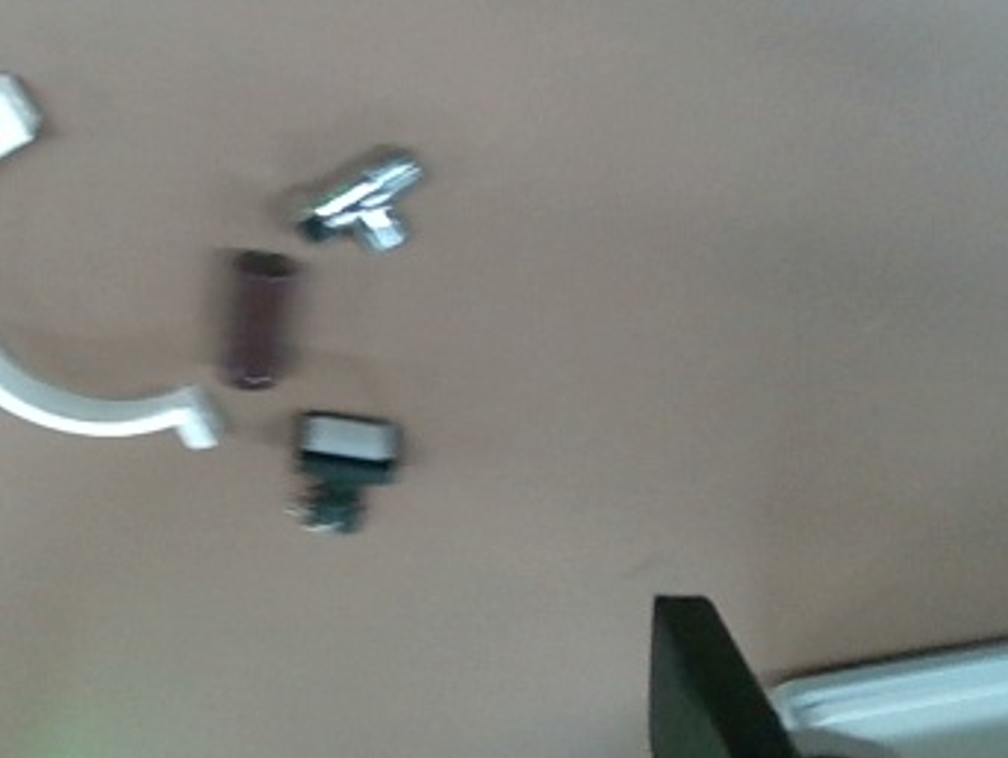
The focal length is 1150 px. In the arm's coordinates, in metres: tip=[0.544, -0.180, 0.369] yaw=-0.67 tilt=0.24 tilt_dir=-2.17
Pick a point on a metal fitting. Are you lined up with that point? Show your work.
Metal fitting: pixel (355, 199)
Going straight down, the gripper lands at: (347, 95)
Offset right in the image ≈ 0.003 m
Offset up in the image ≈ -0.044 m
Image right, in the arm's axes = (cos(yaw), sin(yaw)) = (cos(-0.67), sin(-0.67)) = (0.784, -0.621)
Image up, in the arm's axes = (-sin(yaw), cos(yaw)) = (0.621, 0.784)
Move = offset right × image right + offset up × image up = 0.003 × (0.784, -0.621) + (-0.044) × (0.621, 0.784) = (-0.025, -0.036) m
Target = tip + move = (0.544, -0.180) + (-0.025, -0.036) = (0.519, -0.216) m
Length of the move = √((-0.025)² + (-0.036)²) = 0.044 m
Lined up (within 0.02 m)? 0.044 ≥ 0.02, so no
